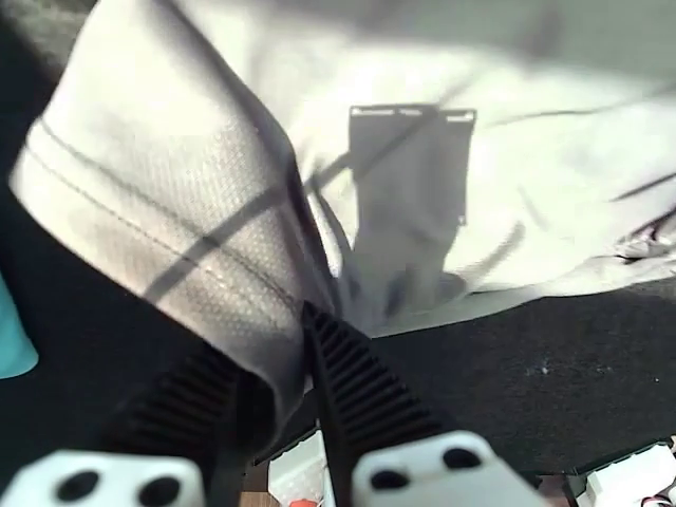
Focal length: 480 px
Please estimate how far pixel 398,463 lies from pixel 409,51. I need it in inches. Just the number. 4.0
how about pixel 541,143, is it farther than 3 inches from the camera yes
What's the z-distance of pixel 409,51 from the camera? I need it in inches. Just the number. 5.0
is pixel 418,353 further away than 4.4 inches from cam yes
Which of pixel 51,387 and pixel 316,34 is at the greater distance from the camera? pixel 51,387
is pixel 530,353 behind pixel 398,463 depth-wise yes
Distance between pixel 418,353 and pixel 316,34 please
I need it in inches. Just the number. 5.9
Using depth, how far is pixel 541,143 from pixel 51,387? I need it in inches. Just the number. 9.1
